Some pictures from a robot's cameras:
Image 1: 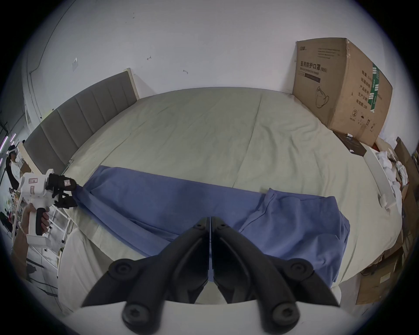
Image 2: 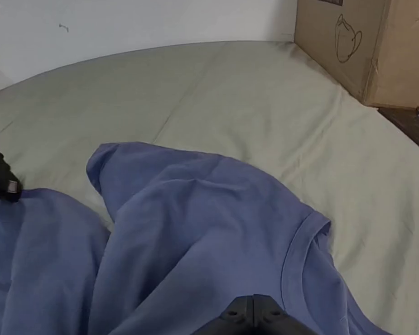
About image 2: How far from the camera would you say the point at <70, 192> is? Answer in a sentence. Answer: Looking through the camera, the point at <70, 192> is about 32.5cm away.
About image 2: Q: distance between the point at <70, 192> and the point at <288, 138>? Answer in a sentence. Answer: As the crow flies, the point at <70, 192> to the point at <288, 138> is 32.6cm.
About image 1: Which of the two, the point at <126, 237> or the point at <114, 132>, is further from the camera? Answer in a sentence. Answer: Of the point at <126, 237> and the point at <114, 132>, the camera is farther from the point at <114, 132>.
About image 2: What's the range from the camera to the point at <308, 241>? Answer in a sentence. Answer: Measured from the camera, the point at <308, 241> is 21.0cm away.
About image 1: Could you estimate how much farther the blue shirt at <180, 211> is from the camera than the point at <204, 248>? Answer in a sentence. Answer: The camera's distance to the blue shirt at <180, 211> is greater than its distance to the point at <204, 248> by 13.5cm.
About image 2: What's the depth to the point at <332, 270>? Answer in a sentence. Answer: Relative to the camera, the point at <332, 270> sits at a depth of 18.6cm.
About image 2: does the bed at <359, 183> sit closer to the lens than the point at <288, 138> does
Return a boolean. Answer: True
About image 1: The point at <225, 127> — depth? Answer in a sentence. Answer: From the lens, the point at <225, 127> is about 40.9cm away.
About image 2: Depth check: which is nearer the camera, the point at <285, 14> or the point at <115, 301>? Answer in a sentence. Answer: For the point at <285, 14> versus the point at <115, 301>, closer to the camera is the point at <115, 301>.
